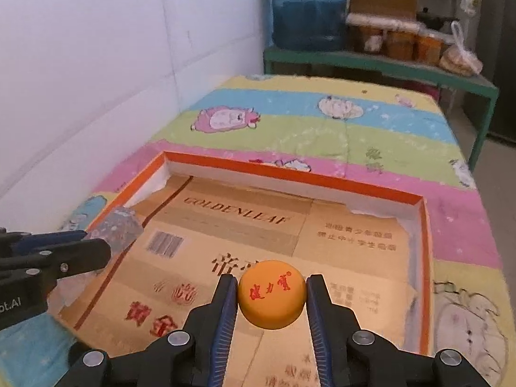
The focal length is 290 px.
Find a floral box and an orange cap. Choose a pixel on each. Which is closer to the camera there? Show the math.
Floral box: at (120, 227), depth ≈ 17.5 cm
Orange cap: at (272, 293), depth ≈ 11.6 cm
Comparison: 11.6 < 17.5
Closer: orange cap
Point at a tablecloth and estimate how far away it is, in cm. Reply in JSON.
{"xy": [326, 131], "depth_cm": 42.5}
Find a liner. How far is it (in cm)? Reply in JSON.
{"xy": [317, 225], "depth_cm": 27.2}
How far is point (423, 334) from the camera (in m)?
0.17
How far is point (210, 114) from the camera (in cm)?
49.3
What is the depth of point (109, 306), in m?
0.21
